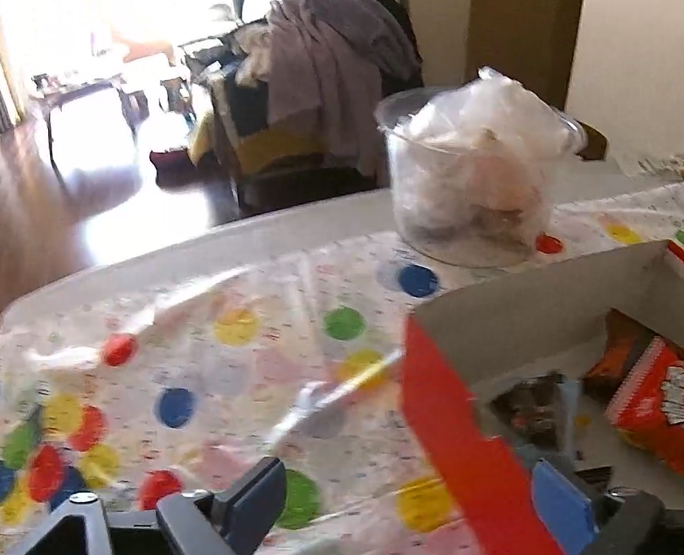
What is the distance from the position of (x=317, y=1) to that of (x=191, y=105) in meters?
1.02

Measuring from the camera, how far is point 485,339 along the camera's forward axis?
0.40 metres

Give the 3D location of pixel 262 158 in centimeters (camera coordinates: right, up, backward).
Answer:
(-33.1, 49.4, -204.8)

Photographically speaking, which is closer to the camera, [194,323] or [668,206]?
[194,323]

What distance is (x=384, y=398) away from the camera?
419 millimetres

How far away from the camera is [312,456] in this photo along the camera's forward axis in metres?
0.38

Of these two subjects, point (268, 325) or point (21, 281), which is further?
point (21, 281)

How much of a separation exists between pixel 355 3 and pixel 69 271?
1636mm

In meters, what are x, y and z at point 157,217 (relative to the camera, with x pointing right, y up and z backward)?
(-0.881, 0.300, -2.314)

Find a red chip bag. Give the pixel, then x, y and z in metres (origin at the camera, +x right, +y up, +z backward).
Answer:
[668,408], at (0.243, -0.093, -0.314)

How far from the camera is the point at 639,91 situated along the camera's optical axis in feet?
3.39

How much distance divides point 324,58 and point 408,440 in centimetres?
171.0

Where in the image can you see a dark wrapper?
(535, 412)

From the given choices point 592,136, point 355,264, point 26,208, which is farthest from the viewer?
point 26,208

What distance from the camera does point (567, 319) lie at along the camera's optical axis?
1.384ft

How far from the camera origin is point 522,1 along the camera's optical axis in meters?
2.11

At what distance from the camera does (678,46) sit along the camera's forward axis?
87.5 centimetres

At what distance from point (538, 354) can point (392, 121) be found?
296mm

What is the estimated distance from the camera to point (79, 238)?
7.390 feet

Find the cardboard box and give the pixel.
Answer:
[552,307]

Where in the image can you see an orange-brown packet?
(620, 354)
